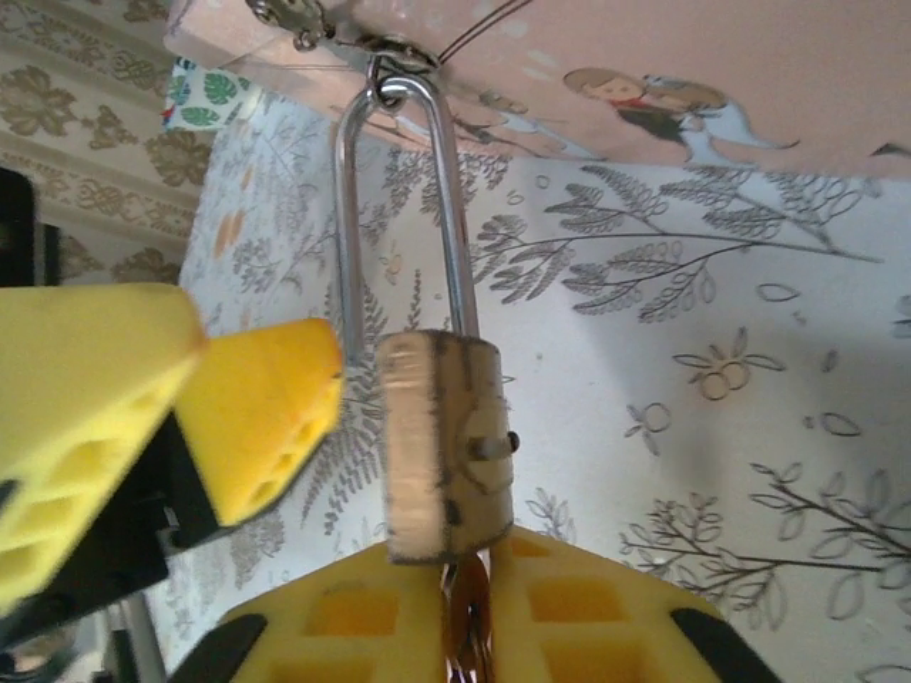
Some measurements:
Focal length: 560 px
1. need to line up on the padlock at column 443, row 441, how much each way
0.3 cm left and 3.1 cm up to line up with the padlock at column 443, row 441.
2. What's the spacing between the jaw tips and the key at column 467, row 635?
Distance is 1.5 cm.
3. Depth estimate for the padlock at column 443, row 441, please.
Roughly 6.9 cm from the viewpoint.
